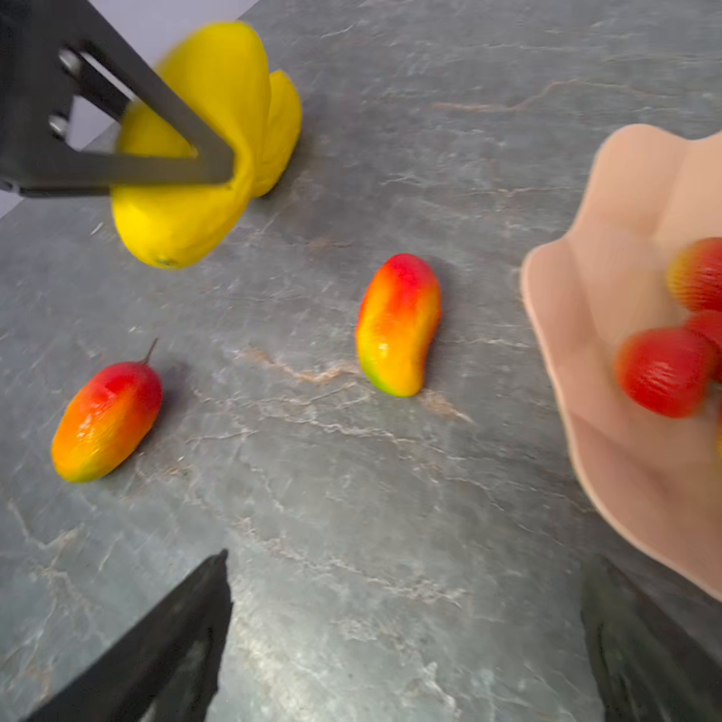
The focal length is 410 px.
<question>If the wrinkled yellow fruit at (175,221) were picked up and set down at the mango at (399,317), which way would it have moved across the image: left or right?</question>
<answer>Right.</answer>
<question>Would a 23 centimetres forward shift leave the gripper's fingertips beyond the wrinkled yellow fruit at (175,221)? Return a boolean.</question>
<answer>True</answer>
